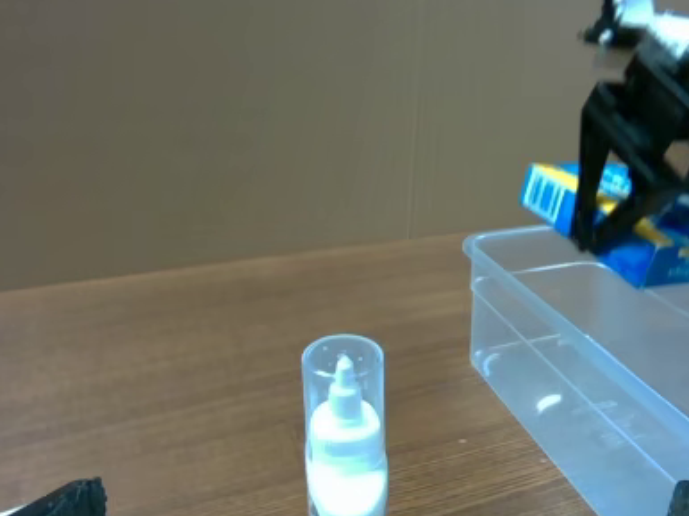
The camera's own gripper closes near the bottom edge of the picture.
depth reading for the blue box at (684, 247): 296 millimetres.
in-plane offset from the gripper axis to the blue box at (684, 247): 151 millimetres to the right, then 31 millimetres down.
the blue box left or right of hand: Right.
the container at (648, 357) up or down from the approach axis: Down.
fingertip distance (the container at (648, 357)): 374 millimetres.
